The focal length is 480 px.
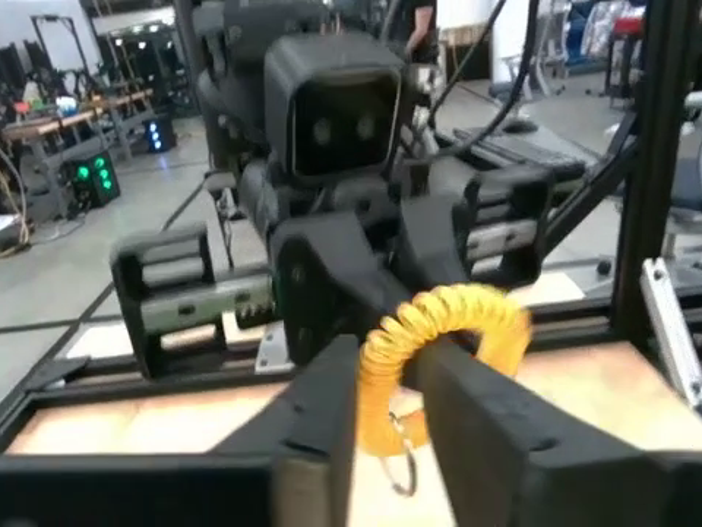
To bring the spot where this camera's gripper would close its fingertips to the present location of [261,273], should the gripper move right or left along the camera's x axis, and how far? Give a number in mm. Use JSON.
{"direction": "left", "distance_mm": 43}

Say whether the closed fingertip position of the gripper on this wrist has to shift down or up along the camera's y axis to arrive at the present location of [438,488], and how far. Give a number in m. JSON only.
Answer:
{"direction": "down", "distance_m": 0.175}

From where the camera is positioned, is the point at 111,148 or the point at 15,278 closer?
the point at 15,278

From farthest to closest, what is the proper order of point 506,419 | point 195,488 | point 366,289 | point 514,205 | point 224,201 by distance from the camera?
point 224,201 → point 514,205 → point 366,289 → point 506,419 → point 195,488

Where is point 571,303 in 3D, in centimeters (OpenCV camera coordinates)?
(28.0, 5.1, 60.2)

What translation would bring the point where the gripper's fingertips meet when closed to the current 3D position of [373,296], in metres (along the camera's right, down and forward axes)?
(-0.002, -0.010, 0.037)

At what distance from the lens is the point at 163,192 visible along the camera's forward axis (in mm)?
4537

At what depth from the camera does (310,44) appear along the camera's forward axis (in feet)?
0.59

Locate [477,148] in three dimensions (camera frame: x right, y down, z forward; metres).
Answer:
(0.274, -0.248, 1.029)

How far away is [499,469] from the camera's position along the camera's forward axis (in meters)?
0.07

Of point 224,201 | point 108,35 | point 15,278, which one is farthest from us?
point 108,35

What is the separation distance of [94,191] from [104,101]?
1335mm

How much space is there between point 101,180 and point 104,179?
42mm

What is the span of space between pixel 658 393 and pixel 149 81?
5.97 metres

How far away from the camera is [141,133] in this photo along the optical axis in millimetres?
5644

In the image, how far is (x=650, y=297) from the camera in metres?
0.50

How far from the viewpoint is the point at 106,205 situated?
4.41 meters

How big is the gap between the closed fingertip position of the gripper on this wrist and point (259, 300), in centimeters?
8.1

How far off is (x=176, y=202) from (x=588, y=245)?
3312 mm

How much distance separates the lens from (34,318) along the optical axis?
262.3 centimetres

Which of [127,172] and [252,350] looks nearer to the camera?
[252,350]

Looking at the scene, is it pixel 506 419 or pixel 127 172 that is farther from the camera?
pixel 127 172

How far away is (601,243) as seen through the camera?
2420mm

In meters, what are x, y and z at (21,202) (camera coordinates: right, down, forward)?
(-2.801, -0.516, 3.963)

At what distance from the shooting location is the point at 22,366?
2202 mm

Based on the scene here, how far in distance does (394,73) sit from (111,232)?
13.384 feet

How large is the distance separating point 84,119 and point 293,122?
5.41 m
